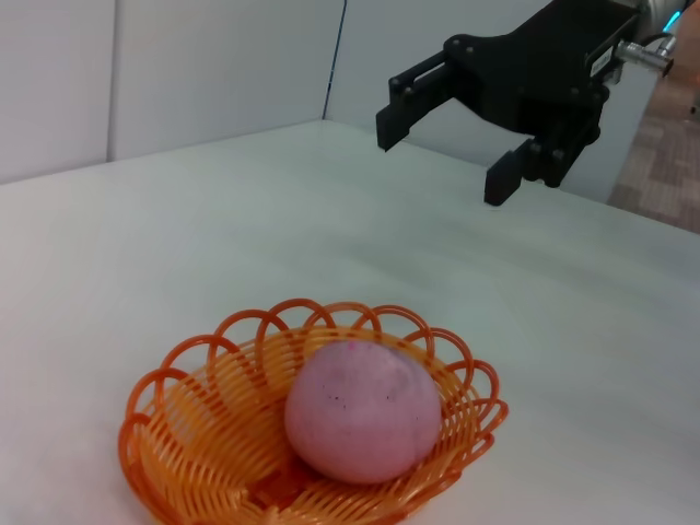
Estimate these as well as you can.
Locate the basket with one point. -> x=181, y=436
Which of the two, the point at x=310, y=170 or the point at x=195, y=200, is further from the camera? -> point at x=310, y=170
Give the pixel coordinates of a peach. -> x=362, y=411
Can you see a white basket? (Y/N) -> N
